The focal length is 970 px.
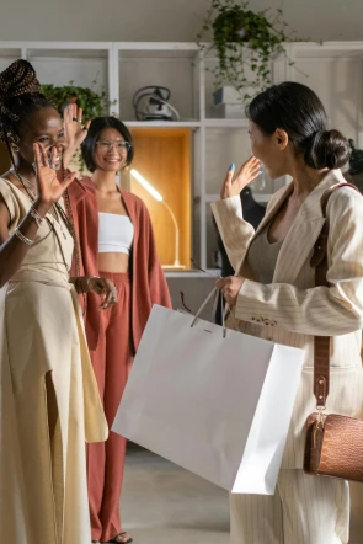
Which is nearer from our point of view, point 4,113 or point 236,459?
point 236,459

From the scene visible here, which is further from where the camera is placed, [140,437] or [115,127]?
[115,127]

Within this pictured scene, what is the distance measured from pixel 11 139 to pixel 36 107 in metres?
0.14

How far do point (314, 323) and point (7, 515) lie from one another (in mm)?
1261

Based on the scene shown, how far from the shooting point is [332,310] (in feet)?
6.93

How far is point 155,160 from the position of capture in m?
6.70

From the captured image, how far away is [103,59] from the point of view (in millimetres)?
6633

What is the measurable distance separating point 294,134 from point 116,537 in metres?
2.44

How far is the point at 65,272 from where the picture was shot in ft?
10.0

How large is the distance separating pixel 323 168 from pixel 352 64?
4705mm

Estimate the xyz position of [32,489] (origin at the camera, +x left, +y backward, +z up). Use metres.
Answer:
(0.45, -2.89, -0.65)

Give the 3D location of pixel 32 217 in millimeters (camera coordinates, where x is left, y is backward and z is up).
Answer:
(417, -2749, 152)

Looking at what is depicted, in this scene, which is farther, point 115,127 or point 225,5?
point 225,5

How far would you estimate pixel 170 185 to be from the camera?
22.0 feet

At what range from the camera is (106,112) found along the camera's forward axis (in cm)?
629

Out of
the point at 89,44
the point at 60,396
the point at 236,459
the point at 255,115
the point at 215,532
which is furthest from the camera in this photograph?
the point at 89,44

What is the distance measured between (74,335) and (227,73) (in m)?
3.79

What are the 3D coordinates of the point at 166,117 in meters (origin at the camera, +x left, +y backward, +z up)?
(0.09, -6.32, 0.99)

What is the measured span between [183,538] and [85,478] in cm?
137

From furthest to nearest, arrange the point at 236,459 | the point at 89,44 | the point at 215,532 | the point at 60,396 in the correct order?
the point at 89,44 → the point at 215,532 → the point at 60,396 → the point at 236,459

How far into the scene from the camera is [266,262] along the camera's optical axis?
236cm

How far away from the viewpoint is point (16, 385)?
9.47 feet

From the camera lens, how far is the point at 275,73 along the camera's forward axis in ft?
21.8
